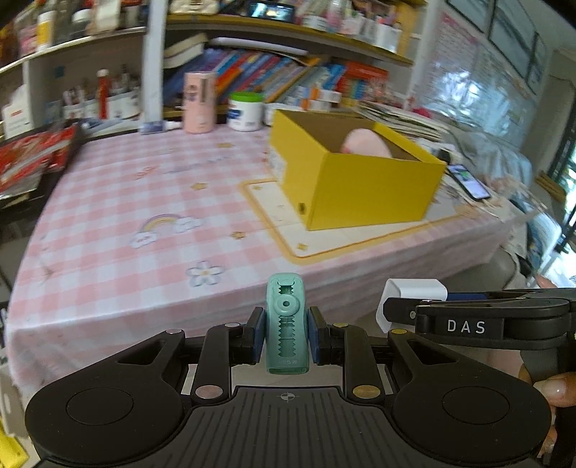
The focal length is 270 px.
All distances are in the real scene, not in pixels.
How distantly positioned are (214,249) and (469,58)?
6.750ft

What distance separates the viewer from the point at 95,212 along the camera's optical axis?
13.42 inches

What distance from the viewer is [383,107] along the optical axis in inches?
29.58

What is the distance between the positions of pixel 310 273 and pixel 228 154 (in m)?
0.360

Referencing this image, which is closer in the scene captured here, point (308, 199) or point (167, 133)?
point (308, 199)

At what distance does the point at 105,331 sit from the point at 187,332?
0.097 meters

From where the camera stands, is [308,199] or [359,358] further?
[308,199]

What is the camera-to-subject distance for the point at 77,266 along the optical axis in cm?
26.1

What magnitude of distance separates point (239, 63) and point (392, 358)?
0.888 meters

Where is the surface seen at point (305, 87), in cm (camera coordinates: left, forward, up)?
(-5.4, 79.2, 54.5)

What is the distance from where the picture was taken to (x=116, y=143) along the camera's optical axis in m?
0.549

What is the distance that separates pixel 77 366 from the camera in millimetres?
241

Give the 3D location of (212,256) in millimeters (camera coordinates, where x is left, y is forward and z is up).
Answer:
(93, 317, -9)

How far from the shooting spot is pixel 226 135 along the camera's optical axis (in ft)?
2.113

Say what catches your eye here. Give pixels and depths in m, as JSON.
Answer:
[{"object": "small mint-green plastic clip", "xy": [286, 324], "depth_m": 0.133}, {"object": "soft pink-and-white checked tablecloth", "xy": [119, 201], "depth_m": 0.369}]

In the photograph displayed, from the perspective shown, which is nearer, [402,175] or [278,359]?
[278,359]

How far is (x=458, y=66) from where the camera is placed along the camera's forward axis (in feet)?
3.984

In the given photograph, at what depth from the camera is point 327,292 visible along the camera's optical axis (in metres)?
0.361
